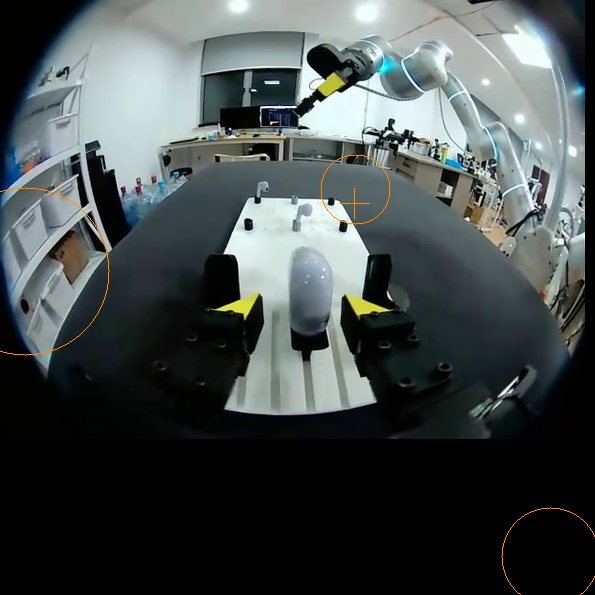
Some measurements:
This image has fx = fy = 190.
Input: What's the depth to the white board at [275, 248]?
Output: 207 millimeters
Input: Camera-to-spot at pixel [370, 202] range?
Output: 358 millimeters
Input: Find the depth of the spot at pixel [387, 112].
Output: 2305 millimeters
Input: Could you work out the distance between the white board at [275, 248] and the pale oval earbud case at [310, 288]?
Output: 120 millimeters
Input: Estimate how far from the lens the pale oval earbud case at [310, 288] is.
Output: 91 millimeters
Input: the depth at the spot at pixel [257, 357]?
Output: 99 millimeters
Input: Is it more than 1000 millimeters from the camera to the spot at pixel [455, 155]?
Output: yes
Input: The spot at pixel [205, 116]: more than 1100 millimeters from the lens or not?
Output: yes
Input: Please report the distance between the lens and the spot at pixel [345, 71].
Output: 230 millimeters
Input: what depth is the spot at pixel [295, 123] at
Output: 2284 millimeters
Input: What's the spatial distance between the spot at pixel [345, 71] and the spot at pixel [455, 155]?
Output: 3572 millimeters
